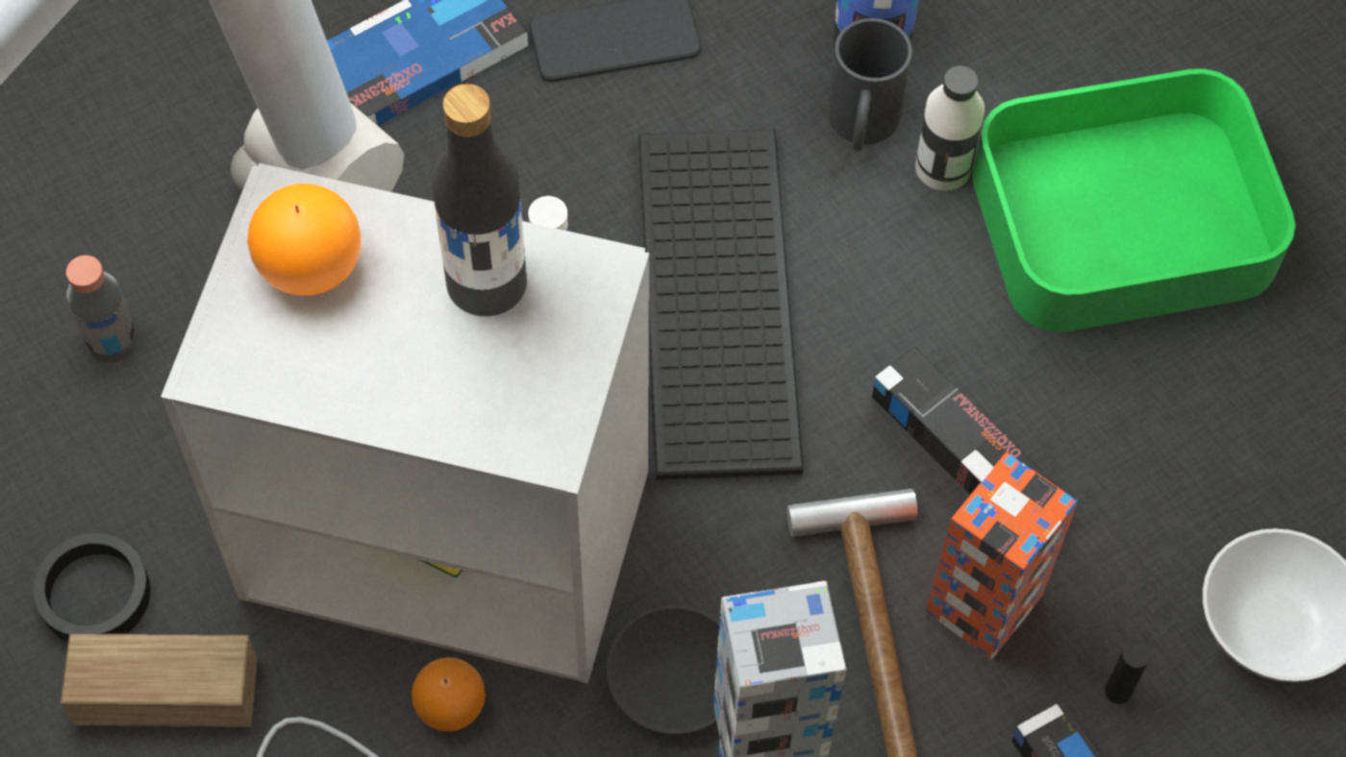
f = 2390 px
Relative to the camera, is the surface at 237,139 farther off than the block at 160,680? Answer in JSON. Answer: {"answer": true}
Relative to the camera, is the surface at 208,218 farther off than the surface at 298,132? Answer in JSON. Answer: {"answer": true}
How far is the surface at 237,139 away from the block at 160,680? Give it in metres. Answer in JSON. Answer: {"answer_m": 0.6}
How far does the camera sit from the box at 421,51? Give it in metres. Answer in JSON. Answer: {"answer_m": 2.3}
